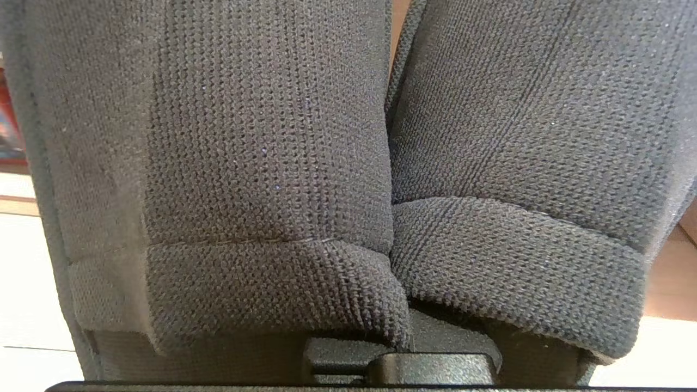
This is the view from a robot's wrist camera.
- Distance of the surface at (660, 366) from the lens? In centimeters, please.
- Roughly 76.6 centimeters.
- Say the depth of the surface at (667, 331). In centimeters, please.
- Roughly 82.8 centimeters.
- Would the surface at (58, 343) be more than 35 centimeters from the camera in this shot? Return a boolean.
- True
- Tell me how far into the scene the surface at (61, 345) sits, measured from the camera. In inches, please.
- Roughly 26.7 inches.
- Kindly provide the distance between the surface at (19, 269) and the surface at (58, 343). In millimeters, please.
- Roughly 234 millimeters.
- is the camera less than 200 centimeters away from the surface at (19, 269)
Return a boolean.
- True
